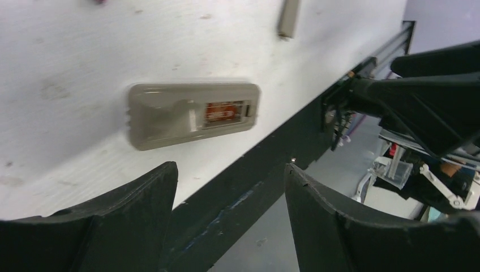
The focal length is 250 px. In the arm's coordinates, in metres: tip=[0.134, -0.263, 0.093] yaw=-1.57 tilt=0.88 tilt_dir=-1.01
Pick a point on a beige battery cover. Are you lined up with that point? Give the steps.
Beige battery cover: pixel (180, 113)
Where the gripper would land, going straight down: (173, 134)
Offset right in the picture: about 0.008 m
Offset up in the picture: about 0.016 m
Picture right, in the arm's axes = (cos(yaw), sin(yaw)) = (cos(-1.57), sin(-1.57)) = (0.001, -1.000)
Picture up, in the arm's axes = (-sin(yaw), cos(yaw)) = (1.000, 0.001)
Move = offset right * picture right + offset up * picture up = 0.008 * (0.001, -1.000) + 0.016 * (1.000, 0.001) = (0.016, -0.008) m
Target = tip + move = (0.134, -0.263) + (0.016, -0.008) = (0.150, -0.271) m
Length of the move = sqrt(0.016^2 + (-0.008)^2) = 0.018 m
Lined up (within 0.02 m)? 0.018 < 0.02, so yes
